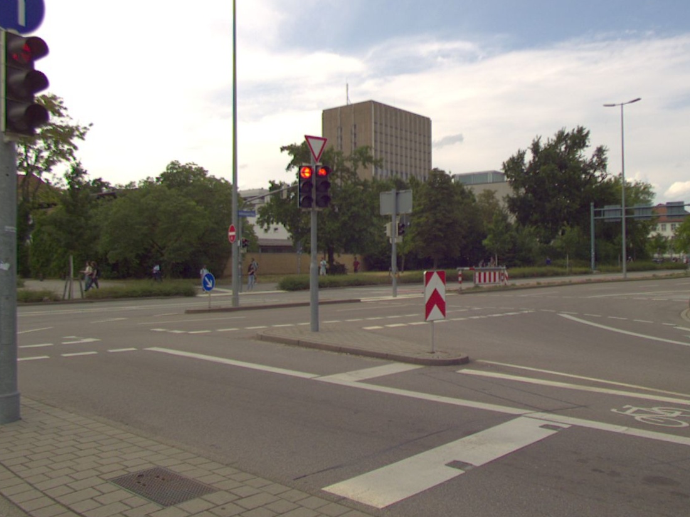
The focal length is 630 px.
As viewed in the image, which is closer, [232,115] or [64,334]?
[64,334]

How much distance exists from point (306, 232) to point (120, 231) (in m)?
18.7

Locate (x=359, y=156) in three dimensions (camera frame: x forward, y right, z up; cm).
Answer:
(5513, 138, 878)

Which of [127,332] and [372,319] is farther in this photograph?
[372,319]

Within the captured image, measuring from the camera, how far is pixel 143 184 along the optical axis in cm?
4144

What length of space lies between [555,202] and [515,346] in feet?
234

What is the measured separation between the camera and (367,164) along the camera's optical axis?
5571cm

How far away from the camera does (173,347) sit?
11175 mm

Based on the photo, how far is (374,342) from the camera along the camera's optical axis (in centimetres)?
1086

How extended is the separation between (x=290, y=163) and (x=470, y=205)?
3136 cm

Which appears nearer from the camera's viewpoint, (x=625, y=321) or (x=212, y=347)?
(x=212, y=347)

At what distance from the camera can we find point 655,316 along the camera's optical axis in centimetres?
1647

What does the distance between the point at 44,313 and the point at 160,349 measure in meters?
16.0

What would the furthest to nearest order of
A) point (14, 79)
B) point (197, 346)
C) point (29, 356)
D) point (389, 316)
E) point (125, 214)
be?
1. point (125, 214)
2. point (389, 316)
3. point (197, 346)
4. point (29, 356)
5. point (14, 79)

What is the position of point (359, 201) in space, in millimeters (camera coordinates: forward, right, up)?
(54307, 1350, 4850)

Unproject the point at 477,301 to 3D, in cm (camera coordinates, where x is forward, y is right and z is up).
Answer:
(2393, 512, -158)

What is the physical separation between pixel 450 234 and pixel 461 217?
127 inches

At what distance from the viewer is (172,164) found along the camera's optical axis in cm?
4341

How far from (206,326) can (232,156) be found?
26.2ft

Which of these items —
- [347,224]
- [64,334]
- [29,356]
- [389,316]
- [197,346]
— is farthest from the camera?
[347,224]

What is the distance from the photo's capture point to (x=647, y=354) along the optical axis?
10520 mm

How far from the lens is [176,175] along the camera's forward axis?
41993 millimetres

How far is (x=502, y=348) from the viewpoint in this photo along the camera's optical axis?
1105 cm
